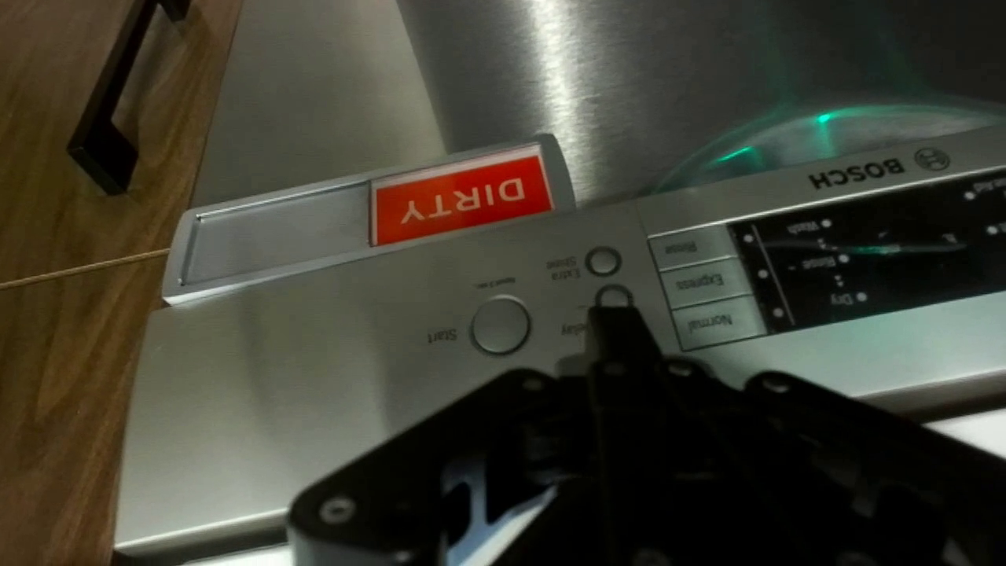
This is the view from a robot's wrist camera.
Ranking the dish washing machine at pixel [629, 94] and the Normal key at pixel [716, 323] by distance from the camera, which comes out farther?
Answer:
The dish washing machine
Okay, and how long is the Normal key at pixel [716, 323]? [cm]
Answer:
2.8 centimeters
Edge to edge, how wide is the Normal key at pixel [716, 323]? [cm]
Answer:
1.4 centimeters
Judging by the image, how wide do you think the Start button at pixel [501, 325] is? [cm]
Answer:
2.1 centimeters
